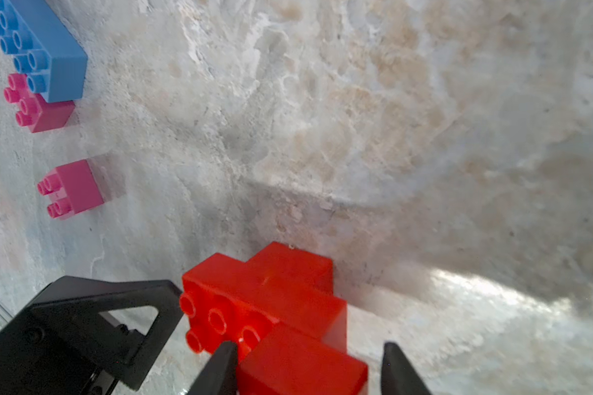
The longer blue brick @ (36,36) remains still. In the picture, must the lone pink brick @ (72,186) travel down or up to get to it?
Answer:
Up
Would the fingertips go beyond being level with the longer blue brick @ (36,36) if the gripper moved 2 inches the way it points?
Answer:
No
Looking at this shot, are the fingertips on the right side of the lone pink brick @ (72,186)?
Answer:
Yes
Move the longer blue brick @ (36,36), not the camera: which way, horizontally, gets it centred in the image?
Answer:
Right
